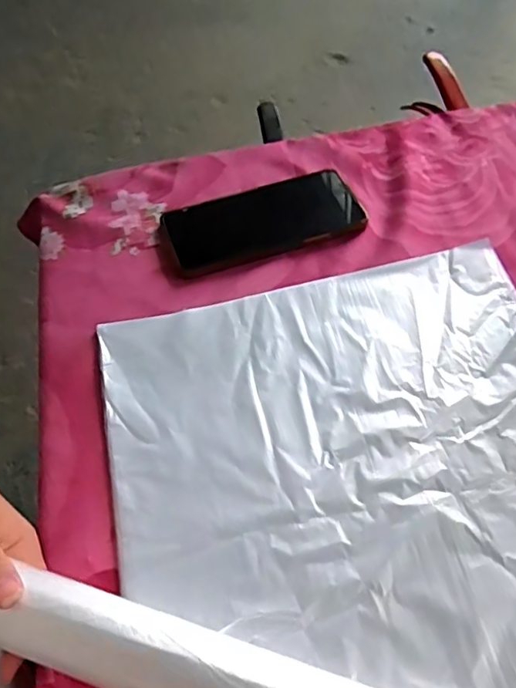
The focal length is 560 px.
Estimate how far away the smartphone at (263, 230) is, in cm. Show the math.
Edge pixels: (163, 251), (356, 199)
True span across the view ≈ 17.1 cm
Span in pixels = √((356 - 163)² + (251 - 199)²) = 200 px
Distance = focal length · true span / span in pixels = 560 · 17.1 / 200 = 47.9 cm
